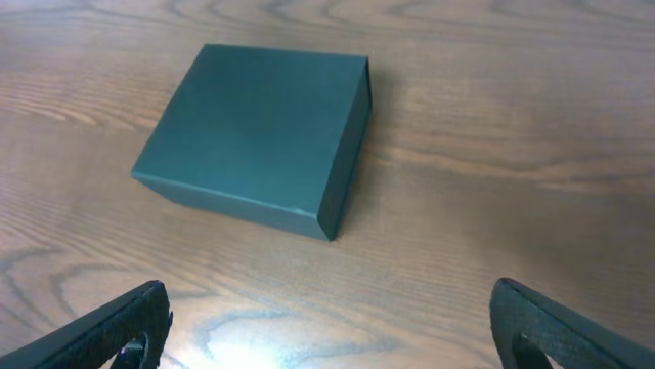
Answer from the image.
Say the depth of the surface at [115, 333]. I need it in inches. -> Its depth is about 2.9 in.
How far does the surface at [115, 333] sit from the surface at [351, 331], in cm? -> Approximately 27.5 cm.
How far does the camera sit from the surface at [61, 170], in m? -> 0.469 m from the camera.
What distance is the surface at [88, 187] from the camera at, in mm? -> Around 448 mm.
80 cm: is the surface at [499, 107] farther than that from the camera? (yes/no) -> no
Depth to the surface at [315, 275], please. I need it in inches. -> It's roughly 13.6 in from the lens.
